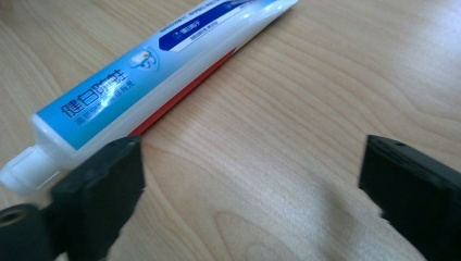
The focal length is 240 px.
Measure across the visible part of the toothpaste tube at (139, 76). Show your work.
Physical size ~ 3.6 cm
Opposite edges: (125, 55), (164, 113)
Size in the image = sqrt((164 - 125)**2 + (113 - 55)**2) = 70 px
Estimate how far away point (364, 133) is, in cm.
13.0
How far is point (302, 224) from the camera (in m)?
0.11
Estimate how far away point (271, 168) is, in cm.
12.3
